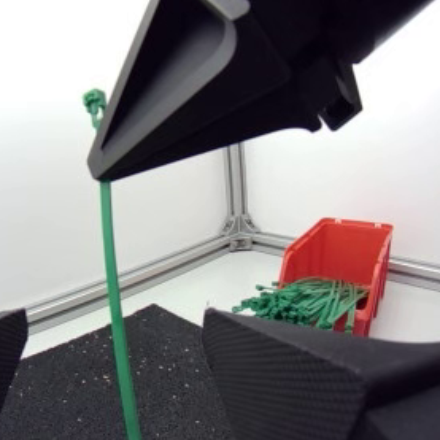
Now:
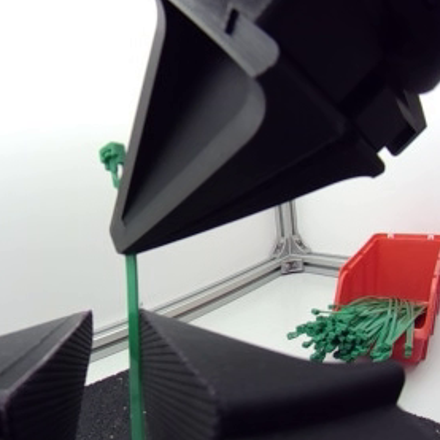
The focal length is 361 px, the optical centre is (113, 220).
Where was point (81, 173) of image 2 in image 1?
[38, 145]
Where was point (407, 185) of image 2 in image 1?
[358, 174]
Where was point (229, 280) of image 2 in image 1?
[178, 254]
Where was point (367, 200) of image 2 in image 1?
[317, 184]
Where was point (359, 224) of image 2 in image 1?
[308, 208]
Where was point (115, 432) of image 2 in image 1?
[68, 397]
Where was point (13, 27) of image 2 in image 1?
out of view
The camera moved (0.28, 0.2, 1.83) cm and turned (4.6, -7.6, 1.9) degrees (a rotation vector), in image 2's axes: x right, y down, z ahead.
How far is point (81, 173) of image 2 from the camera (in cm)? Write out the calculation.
Same point in image 1: (38, 145)
Lens distortion: small
Without the rotation = (38, 145) rotated by (-4.6, 7.6, -1.9) degrees = (86, 178)
Disparity in x = 86 - 81 = 5 px, too small to triangulate
Estimated depth ≈ 60.4 cm
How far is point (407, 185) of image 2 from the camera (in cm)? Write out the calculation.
Same point in image 1: (358, 174)
Lens distortion: too large to triangulate
Estimated depth ≈ 51.8 cm
